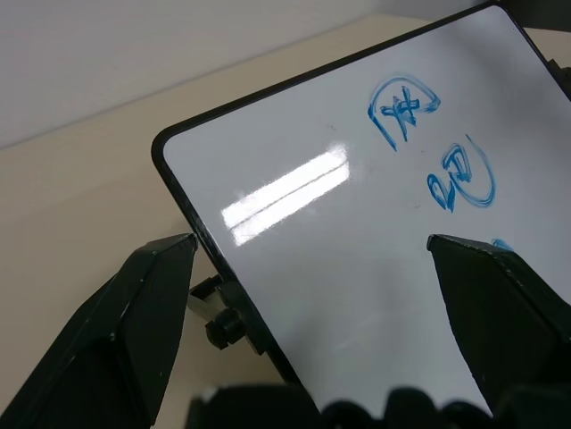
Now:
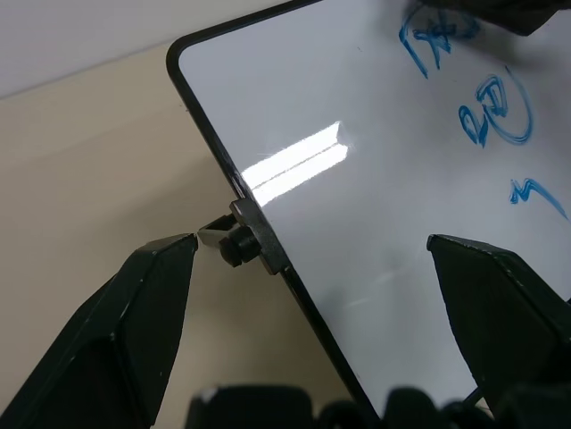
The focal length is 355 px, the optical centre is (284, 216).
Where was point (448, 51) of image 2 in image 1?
[413, 124]
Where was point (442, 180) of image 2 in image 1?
[415, 246]
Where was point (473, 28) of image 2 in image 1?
[434, 101]
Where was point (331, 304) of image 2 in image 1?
[316, 378]
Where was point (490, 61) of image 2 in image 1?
[452, 131]
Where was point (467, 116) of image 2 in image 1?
[435, 184]
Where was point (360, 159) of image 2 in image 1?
[338, 233]
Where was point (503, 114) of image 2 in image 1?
[468, 180]
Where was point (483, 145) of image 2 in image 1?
[451, 210]
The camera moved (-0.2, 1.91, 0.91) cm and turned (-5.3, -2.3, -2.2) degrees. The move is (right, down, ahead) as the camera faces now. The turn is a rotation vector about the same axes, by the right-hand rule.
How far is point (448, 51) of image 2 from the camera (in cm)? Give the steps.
In image 1: (413, 124)
Lens distortion: small
Corrected for the turn = (413, 124) rotated by (5.3, 2.3, 2.2) degrees = (438, 92)
Shift in y = 92 − 51 = 41 px
Pixels from centre = 92 − 216 = -124 px
Depth = (focal length × move down − pixels from centre × move ahead) / shift = (355 × 1.91 − (-124) × 0.91) / 41 = (678.05 − (-112.84)) / 41 = 790.89 / 41 = 19.3 cm
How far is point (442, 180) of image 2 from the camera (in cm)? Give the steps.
In image 1: (415, 246)
Lens distortion: small
Corrected for the turn = (415, 246) rotated by (5.3, 2.3, 2.2) degrees = (430, 219)
Shift in y = 219 − 180 = 39 px
Pixels from centre = 219 − 216 = 3 px
Depth = (focal length × move down − pixels from centre × move ahead) / shift = (355 × 1.91 − 3 × 0.91) / 39 = (678.05 − 2.73) / 39 = 675.32 / 39 = 17.3 cm
